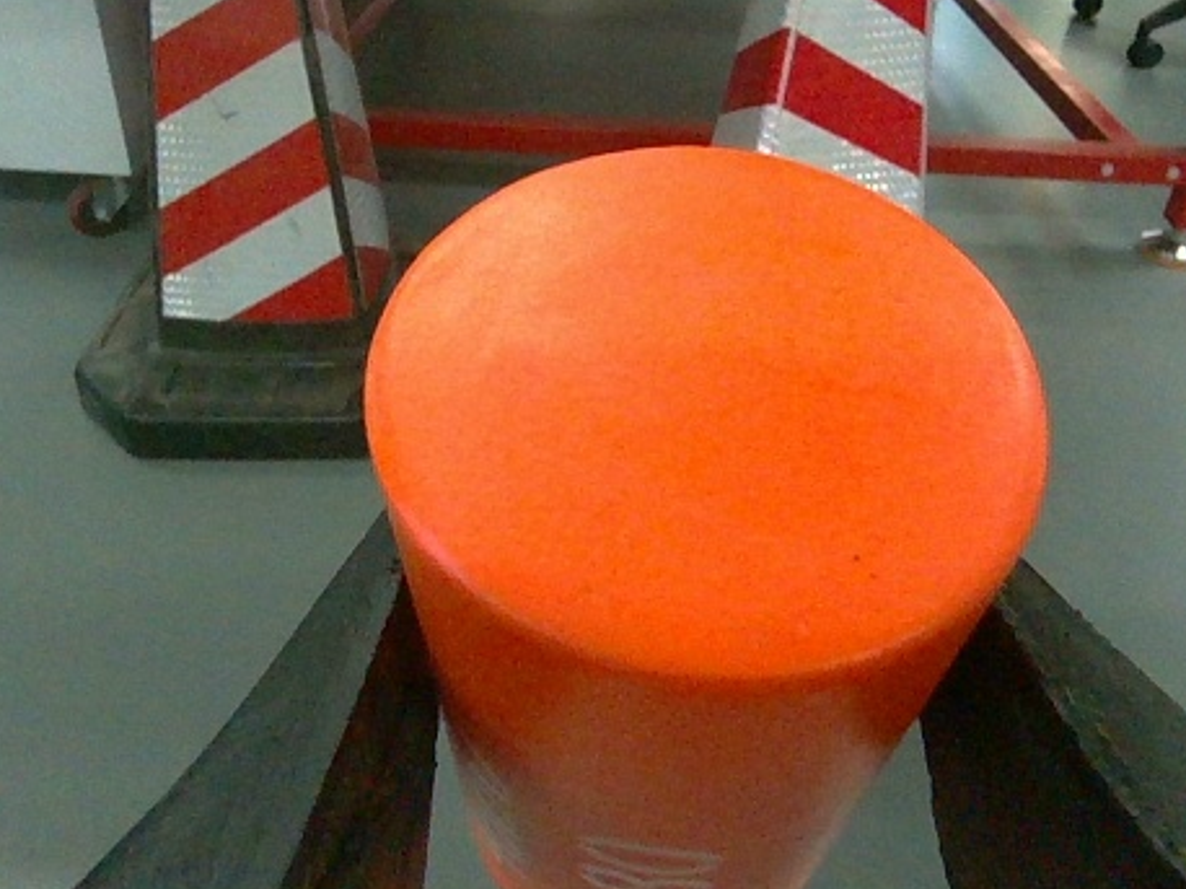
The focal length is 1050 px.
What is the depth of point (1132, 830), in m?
0.060
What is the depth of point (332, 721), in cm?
6.7
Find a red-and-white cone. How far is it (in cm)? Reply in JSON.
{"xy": [236, 353], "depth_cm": 100.5}
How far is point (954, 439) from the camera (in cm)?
6.6
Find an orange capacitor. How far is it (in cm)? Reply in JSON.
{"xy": [708, 418], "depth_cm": 6.5}
